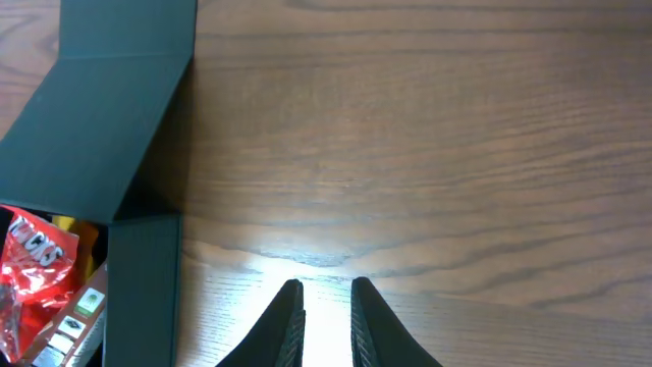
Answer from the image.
the brown snack carton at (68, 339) offset from fingertips (millimetres): left by 205, then down by 154, then forward by 113
distance, fingertips to the snack bag at (39, 285) (millimetres): 342
